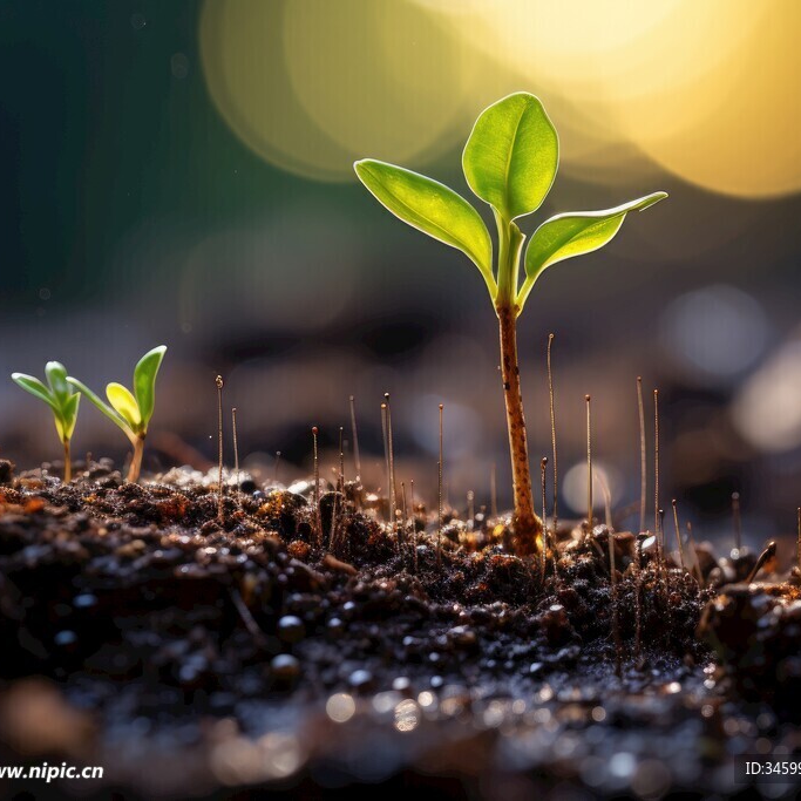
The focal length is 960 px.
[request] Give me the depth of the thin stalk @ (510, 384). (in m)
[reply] 0.137
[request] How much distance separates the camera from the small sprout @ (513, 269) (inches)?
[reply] 5.4
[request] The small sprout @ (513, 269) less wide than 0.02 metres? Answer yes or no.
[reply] no
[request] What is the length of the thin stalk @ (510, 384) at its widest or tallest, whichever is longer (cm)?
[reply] 4.8
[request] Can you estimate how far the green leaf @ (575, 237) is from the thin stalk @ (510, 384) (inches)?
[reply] 0.9
